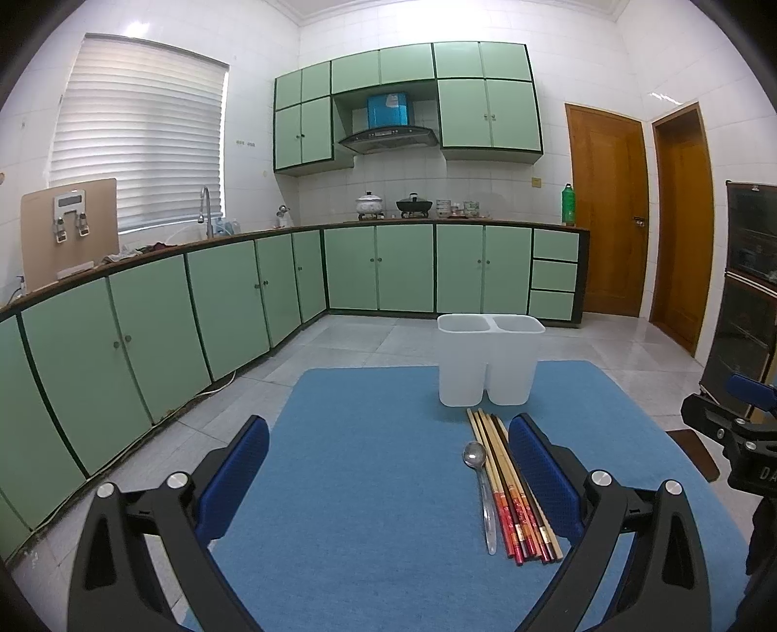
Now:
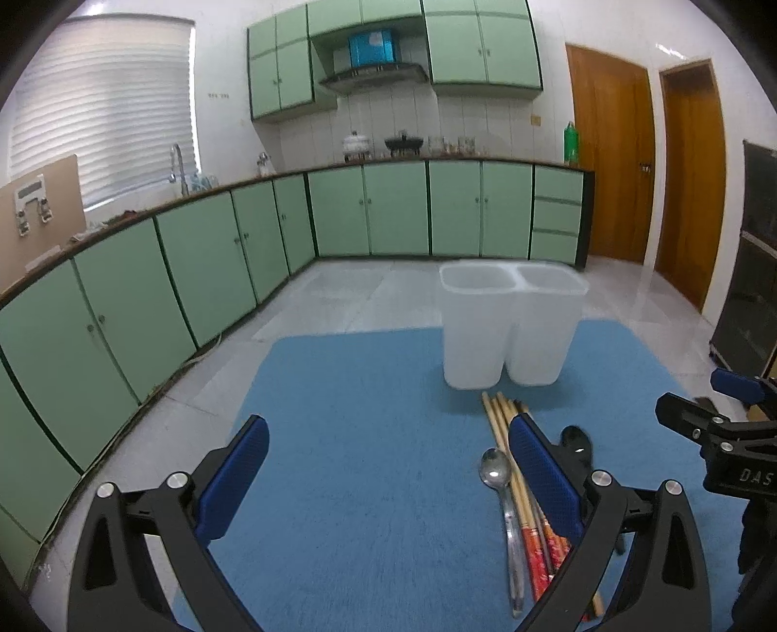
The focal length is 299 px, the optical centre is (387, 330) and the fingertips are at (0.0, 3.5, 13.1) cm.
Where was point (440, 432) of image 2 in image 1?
[431, 432]
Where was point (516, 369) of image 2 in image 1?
[493, 393]
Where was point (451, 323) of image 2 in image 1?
[443, 359]
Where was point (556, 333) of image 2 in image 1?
[523, 365]
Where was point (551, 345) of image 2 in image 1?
[519, 374]
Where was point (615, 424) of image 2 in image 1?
[569, 431]
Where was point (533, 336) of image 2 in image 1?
[504, 368]
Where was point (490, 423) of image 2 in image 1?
[472, 427]
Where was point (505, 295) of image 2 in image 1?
[481, 336]
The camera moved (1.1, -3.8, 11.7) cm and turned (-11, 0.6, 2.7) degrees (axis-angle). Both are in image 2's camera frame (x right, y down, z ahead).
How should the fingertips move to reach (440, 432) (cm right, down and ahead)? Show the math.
Same point in image 1: (431, 432)
Lens distortion: small
Corrected for the turn = (431, 432) rotated by (11, -0.6, -2.7) degrees = (429, 369)
Disparity in y = 369 - 432 = -63 px
Pixels from centre = 369 - 330 = 39 px
Depth = (focal length · move down - pixels from centre · move ahead) / disparity = (299 · (-3.8) - 39 · 11.7) / (-63) = (-1136.2 - 456.3) / (-63) = -1592.5 / (-63) = 25.3 cm
Right of the camera ≈ 4.7 cm
Down from the camera ≈ 9.1 cm
Offset = (right, down, depth) - fingertips = (4.7, 9.1, 25.3) - (0.0, 3.5, 13.1) = (4.7, 5.6, 12.2) cm
Between the fingers? no
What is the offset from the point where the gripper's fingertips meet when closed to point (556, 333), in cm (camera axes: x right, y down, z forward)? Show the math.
Same point in image 1: (523, 365)
Lens distortion: too large to triangulate
Estimated depth ≈ 27.2 cm
Right of the camera ≈ 17.4 cm
Down from the camera ≈ 0.3 cm
Offset = (right, down, depth) - fingertips = (17.4, 0.3, 27.2) - (0.0, 3.5, 13.1) = (17.4, -3.2, 14.1) cm
Between the fingers? no
